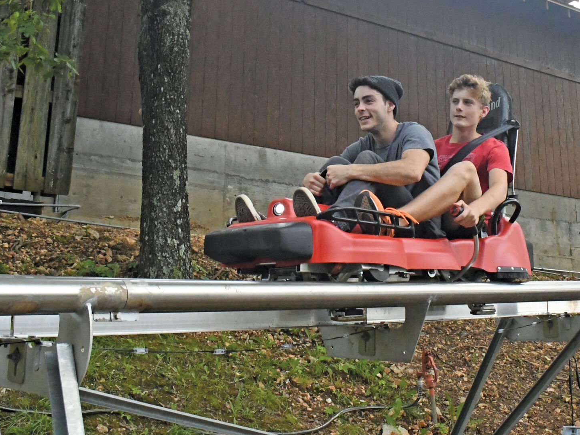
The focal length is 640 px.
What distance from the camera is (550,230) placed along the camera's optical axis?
9816 mm

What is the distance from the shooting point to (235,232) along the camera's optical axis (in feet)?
8.13

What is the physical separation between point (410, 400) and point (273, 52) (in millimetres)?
4833

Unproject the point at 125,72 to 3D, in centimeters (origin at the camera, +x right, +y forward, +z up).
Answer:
(-179, 701, 158)

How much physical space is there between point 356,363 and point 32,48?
320 cm

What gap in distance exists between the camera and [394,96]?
10.1 ft

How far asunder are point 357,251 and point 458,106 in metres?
1.54

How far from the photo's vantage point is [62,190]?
19.6ft

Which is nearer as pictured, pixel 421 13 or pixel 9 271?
pixel 9 271

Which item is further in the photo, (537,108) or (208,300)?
(537,108)

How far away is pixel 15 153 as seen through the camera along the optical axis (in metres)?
5.92

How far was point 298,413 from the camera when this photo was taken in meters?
4.11

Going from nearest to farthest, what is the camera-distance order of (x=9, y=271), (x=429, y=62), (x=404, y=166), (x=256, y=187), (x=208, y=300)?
(x=208, y=300) < (x=404, y=166) < (x=9, y=271) < (x=256, y=187) < (x=429, y=62)

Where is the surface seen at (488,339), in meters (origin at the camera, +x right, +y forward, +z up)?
(1.88, 6.07, -1.15)

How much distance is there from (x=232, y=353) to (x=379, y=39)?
575cm

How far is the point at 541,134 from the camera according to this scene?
10.3 m

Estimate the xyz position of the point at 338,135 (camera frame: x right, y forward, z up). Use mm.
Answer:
(622, 8308, 1060)

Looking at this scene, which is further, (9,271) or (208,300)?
(9,271)

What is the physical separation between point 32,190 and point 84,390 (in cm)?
410

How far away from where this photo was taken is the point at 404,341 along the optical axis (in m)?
2.43

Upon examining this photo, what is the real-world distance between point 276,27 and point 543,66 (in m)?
4.98

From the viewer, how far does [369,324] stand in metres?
2.53

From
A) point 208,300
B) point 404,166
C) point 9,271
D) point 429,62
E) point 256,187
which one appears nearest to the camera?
point 208,300
